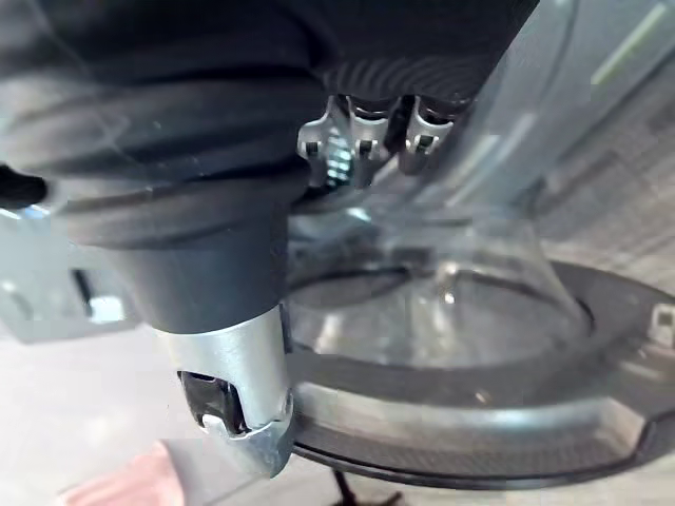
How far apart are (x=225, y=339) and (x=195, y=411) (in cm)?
3.0

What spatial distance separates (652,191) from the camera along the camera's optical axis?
0.543 feet

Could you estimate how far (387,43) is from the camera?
0.061m

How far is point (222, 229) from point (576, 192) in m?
0.194

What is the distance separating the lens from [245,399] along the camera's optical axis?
0.082 m

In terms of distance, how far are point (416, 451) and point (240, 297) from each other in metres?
0.141

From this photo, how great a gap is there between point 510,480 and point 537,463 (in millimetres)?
16

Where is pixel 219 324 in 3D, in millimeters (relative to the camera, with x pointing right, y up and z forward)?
(-24, -13, 70)

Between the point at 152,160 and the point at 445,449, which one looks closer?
the point at 152,160

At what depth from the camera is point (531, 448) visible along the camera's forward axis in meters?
0.153

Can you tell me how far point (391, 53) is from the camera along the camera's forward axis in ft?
0.211

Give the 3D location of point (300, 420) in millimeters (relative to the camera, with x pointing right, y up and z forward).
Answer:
(-13, -74, 149)

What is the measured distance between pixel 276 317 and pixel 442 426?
125mm

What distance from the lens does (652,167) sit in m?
0.163

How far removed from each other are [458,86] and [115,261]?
9.0cm

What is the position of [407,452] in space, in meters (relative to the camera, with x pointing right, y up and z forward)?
(0.040, -0.096, 0.159)

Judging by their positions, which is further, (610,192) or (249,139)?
(610,192)

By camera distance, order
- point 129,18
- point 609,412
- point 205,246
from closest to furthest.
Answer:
point 129,18
point 205,246
point 609,412

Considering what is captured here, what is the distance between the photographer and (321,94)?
0.209 feet

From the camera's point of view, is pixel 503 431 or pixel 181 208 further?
pixel 503 431

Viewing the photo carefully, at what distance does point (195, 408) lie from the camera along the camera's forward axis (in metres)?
0.085

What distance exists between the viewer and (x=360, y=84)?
0.076m

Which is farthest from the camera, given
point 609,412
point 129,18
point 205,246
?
point 609,412
